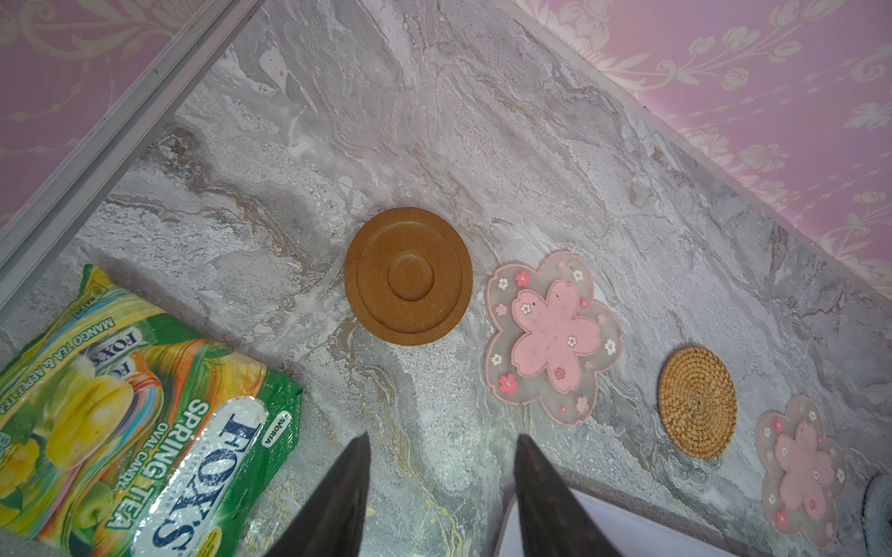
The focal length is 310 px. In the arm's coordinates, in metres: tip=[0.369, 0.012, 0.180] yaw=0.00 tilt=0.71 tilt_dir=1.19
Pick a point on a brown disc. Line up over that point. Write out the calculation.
Brown disc: at (407, 268)
Spot straight below the gripper: (380, 378)
Offset right in the picture ≈ 0.019 m
Offset up in the picture ≈ 0.085 m
Picture right, in the arm's axes = (cos(yaw), sin(yaw)) = (cos(0.00), sin(0.00)) = (1.000, 0.000)
Picture up, in the arm's axes = (-sin(yaw), cos(yaw)) = (0.000, 1.000)
Move = offset right × picture right + offset up × picture up = 0.019 × (1.000, 0.000) + 0.085 × (0.000, 1.000) = (0.019, 0.085) m
Goal = tip + move = (0.369, 0.012) + (0.019, 0.085) = (0.388, 0.097) m
Length of the move = √(0.019² + 0.085²) = 0.087 m
Lined up already (within 0.02 m)? 0.087 ≥ 0.02, so no
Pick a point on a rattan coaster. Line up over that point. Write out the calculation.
Rattan coaster: at (698, 399)
Spot straight below the gripper: (380, 378)
Offset right in the picture ≈ 0.335 m
Offset up in the picture ≈ -0.032 m
Picture right, in the arm's axes = (cos(yaw), sin(yaw)) = (cos(0.00), sin(0.00)) = (1.000, 0.000)
Picture up, in the arm's axes = (-sin(yaw), cos(yaw)) = (0.000, 1.000)
Move = offset right × picture right + offset up × picture up = 0.335 × (1.000, 0.000) + (-0.032) × (0.000, 1.000) = (0.335, -0.032) m
Goal = tip + move = (0.369, 0.012) + (0.335, -0.032) = (0.704, -0.020) m
Length of the move = √(0.335² + (-0.032)²) = 0.337 m
Lined up already (within 0.02 m)? 0.337 ≥ 0.02, so no
